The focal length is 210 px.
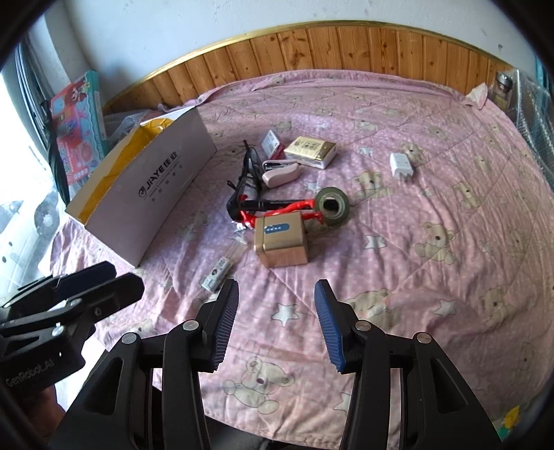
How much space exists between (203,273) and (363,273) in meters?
0.21

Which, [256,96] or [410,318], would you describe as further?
[256,96]

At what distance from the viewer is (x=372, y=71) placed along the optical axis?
500mm

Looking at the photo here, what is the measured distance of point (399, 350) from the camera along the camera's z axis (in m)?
0.06

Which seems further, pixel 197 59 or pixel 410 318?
pixel 197 59

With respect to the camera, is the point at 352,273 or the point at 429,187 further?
the point at 429,187

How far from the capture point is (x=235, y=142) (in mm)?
461

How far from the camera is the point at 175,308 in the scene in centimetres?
25.0

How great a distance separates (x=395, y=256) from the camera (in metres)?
0.23

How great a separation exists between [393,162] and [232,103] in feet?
1.79

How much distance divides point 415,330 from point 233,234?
0.873 feet

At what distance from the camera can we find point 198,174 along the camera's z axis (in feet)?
1.39

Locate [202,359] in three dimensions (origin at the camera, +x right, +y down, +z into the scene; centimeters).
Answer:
(-2.5, 4.6, 6.2)

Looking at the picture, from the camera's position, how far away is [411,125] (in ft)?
1.20

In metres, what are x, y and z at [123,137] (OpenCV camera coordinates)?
(-0.674, -0.409, 0.710)

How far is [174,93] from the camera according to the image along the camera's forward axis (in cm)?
69.9

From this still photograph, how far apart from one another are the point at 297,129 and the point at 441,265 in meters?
0.39
